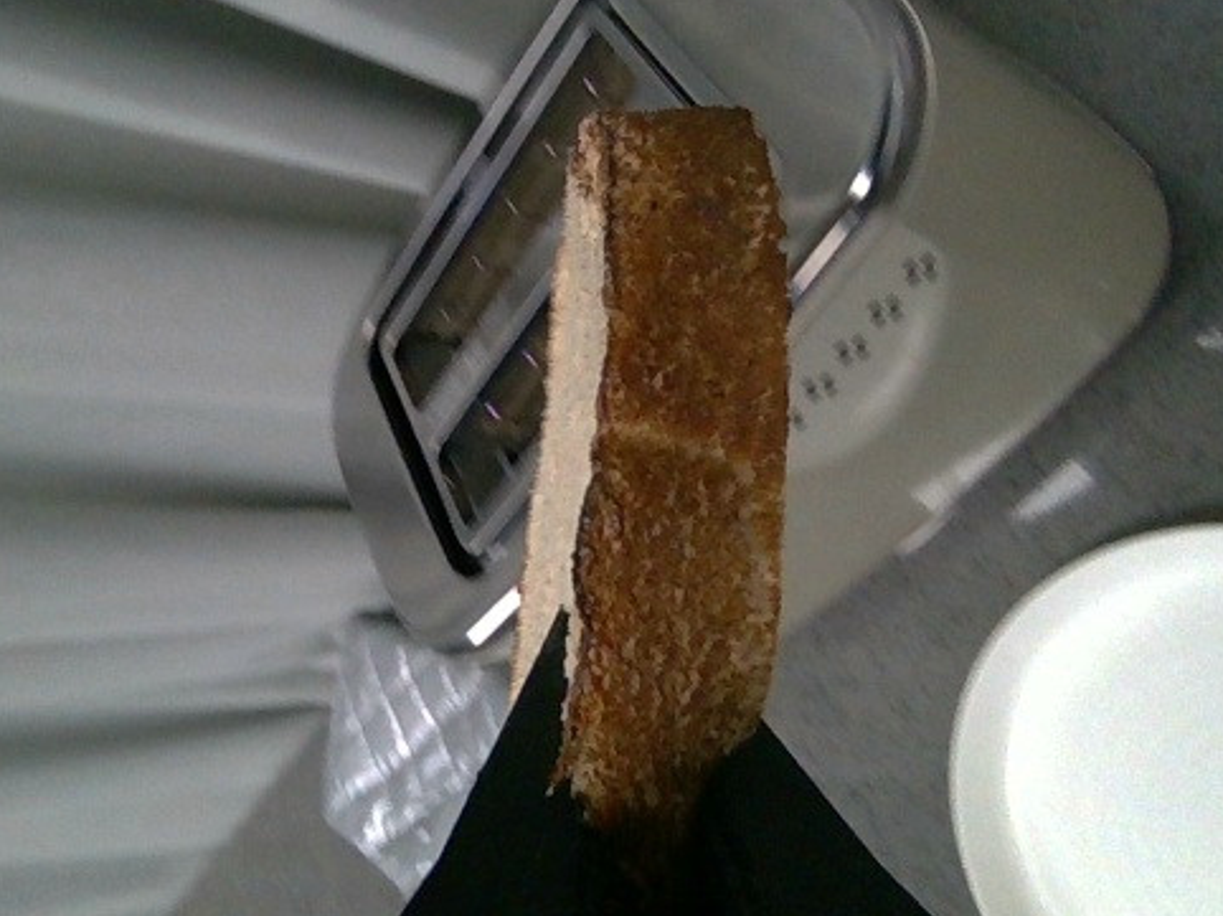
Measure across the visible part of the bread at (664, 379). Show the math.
True size ~ 5.8 cm
Endpoints: (631, 855), (684, 111)
Size in the image = sqrt((684 - 631)**2 + (855 - 111)**2) = 746 px
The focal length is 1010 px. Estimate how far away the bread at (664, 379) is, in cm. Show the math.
Depth = focal length * true size / size in the image = 1010 * 5.8 / 746 = 7.9 cm
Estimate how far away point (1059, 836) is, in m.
0.34
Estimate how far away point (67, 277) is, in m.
0.39
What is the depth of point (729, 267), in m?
0.08
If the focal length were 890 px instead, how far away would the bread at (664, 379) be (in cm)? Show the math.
Depth = focal length * true size / size in the image = 890 * 5.8 / 746 = 6.9 cm
